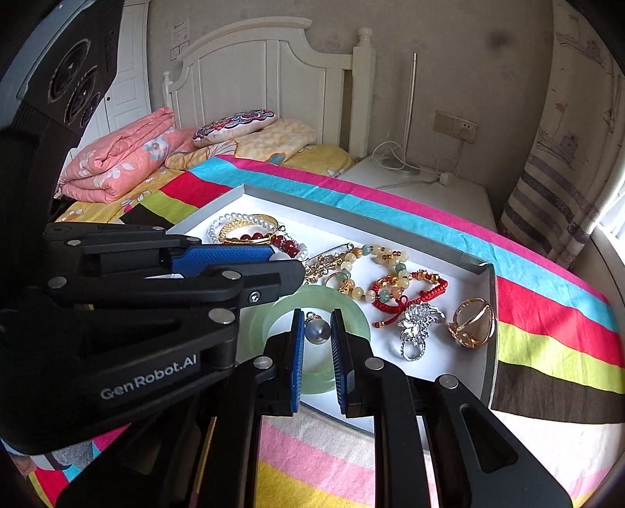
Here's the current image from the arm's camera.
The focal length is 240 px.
Prompt: Distance of point <336, 205> from the lens? Give it in millimetres. A rough figure will do. Return JSON.
Response: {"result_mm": 301}

Prompt: Estimate depth: the grey pearl earring at pixel <317, 331>. Give it in millimetres. A rough figure will do. Return JSON.
Response: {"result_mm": 113}

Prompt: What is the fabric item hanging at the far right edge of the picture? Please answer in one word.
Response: Curtain

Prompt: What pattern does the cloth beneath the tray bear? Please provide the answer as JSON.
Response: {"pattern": "multicoloured stripes"}

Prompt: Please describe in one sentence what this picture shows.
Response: Black robotic grippers are positioned over a shallow tray of jewellery resting on a brightly striped cloth in a bedroom, with one gripper holding a small item with a grey, pearl-like bead.

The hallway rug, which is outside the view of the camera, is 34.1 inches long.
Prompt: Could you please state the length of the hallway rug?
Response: 34.1 inches

Prompt: the depth at point <190, 298>? Give it in millimetres. A rough figure will do. Return JSON.
Response: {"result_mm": 63}

Prompt: How far does point <455, 116> lie from the point of view of this shot? Give it in millimetres. A rough figure will do. Return JSON.
Response: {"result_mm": 686}

